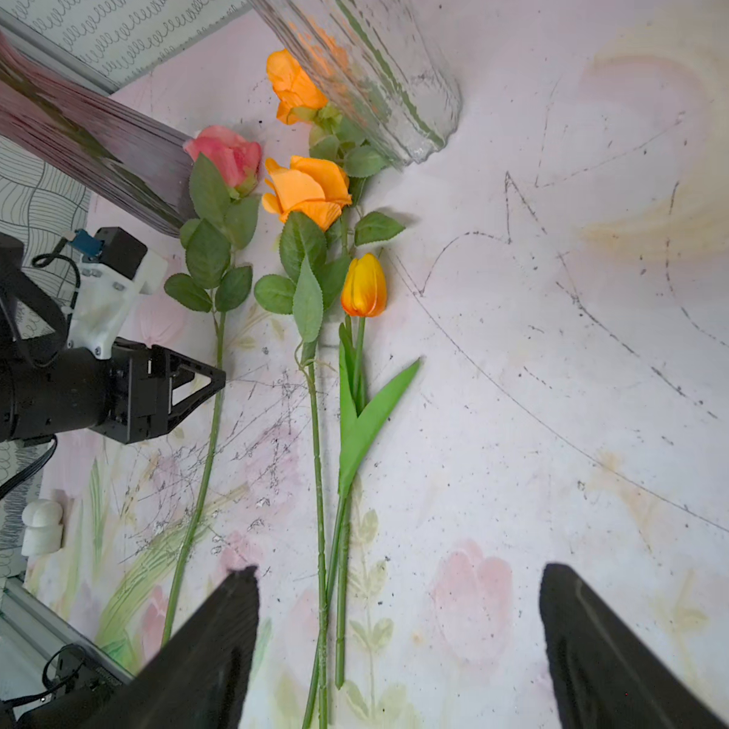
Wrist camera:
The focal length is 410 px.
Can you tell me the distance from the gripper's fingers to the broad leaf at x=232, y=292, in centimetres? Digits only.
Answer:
36.7
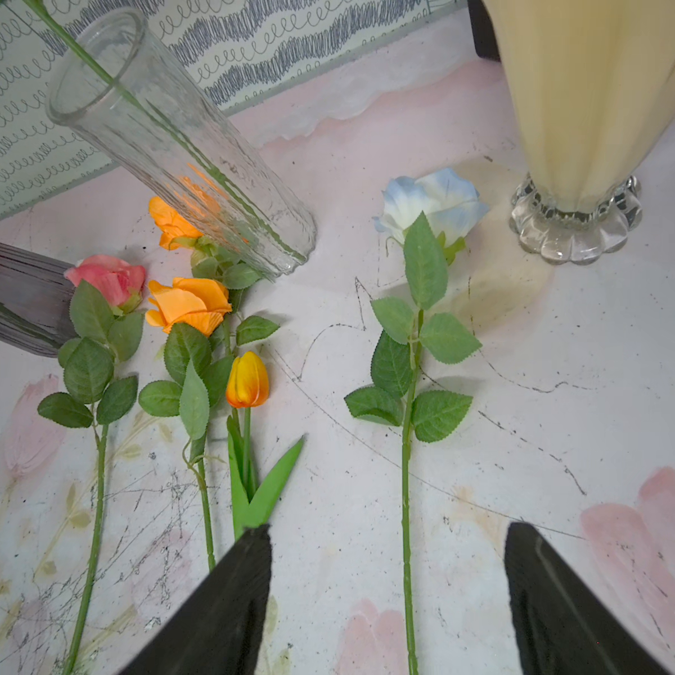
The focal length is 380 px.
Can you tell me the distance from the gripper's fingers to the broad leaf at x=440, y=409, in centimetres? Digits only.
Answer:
17.9
